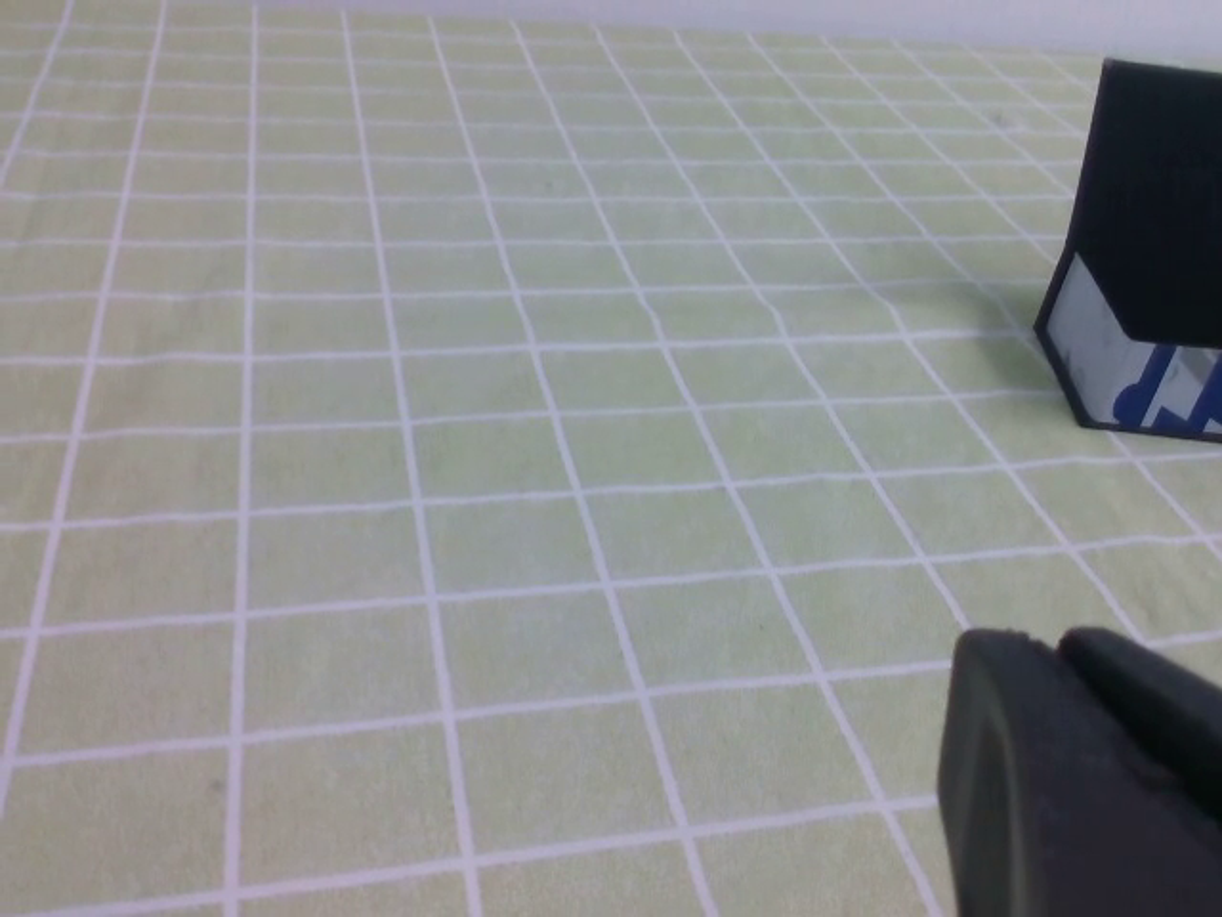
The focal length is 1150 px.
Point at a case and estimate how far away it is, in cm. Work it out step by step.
Pixel: (1144, 287)
Edge pixels: (1128, 62), (1128, 430)
Apparent size = 430 - 62 = 368 px
True size ≈ 13.1 cm
Depth = focal length * true size / apparent size = 1150 * 13.1 / 368 = 40.9 cm
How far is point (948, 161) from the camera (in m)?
0.60
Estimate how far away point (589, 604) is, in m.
0.32
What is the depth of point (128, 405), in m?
0.37
